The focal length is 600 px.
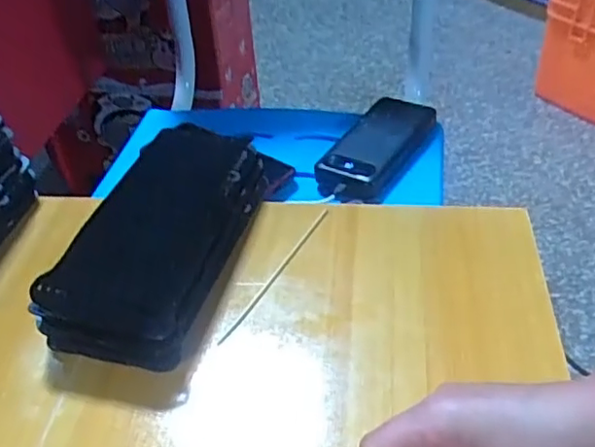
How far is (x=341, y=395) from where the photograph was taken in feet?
1.165

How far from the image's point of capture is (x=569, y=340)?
99.6 cm

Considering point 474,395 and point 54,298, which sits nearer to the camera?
point 474,395

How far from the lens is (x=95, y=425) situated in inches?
14.04

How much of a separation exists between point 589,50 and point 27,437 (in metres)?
2.152

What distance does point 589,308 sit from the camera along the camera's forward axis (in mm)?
1058

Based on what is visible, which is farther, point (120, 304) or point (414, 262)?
point (414, 262)

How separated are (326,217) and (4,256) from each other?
0.902ft

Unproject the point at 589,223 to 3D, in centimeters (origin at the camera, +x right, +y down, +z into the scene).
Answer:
(61.7, -0.1, 127.7)

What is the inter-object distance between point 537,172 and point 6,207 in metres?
1.272

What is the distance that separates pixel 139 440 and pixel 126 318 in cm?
7.1

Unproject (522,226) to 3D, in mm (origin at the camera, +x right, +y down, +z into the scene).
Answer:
(174, 3, 468)

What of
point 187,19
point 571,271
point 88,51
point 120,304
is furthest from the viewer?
point 88,51

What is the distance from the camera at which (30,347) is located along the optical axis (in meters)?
0.417

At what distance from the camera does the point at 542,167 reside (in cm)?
149.8

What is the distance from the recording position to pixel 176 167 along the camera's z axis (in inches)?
18.78

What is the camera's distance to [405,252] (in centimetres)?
46.1

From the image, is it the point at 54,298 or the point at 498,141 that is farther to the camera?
the point at 498,141

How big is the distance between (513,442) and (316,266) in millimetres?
207

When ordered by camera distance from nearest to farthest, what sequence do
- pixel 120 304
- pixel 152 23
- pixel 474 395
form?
pixel 474 395 < pixel 120 304 < pixel 152 23

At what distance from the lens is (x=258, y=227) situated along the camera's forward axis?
0.482 meters

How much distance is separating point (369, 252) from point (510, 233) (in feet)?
0.361

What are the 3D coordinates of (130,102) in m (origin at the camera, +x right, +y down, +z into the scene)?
(-0.424, -0.307, 1.536)
